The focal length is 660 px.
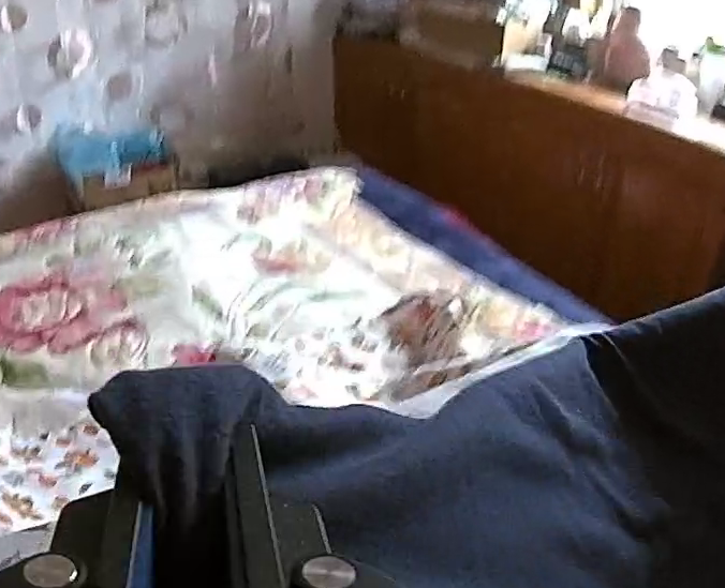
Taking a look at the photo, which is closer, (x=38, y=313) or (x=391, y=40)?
(x=38, y=313)

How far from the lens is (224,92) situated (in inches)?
82.85

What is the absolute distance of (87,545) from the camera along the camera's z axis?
8.2cm

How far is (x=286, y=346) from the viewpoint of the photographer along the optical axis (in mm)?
983

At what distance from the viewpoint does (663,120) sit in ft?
4.836

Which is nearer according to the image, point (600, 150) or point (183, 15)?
point (600, 150)

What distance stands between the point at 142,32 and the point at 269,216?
91.4cm

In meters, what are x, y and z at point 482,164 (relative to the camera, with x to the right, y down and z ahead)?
(0.364, -0.376, 1.937)

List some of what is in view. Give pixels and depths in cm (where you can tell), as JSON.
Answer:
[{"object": "floral bedspread", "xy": [163, 295], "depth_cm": 110.2}, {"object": "navy garment", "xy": [581, 497]}]

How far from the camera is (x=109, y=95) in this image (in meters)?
1.886

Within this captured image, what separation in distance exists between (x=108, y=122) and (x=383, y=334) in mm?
1351

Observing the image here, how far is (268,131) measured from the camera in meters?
2.253

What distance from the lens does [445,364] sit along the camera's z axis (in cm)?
93.5

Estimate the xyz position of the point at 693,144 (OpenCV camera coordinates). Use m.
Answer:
(0.790, -0.333, 1.393)

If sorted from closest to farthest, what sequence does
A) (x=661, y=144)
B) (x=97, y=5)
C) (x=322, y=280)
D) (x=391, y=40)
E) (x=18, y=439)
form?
(x=18, y=439), (x=322, y=280), (x=661, y=144), (x=97, y=5), (x=391, y=40)

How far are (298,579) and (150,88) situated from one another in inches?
82.62

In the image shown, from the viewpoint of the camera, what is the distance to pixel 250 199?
1.476 metres

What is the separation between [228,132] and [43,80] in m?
0.651
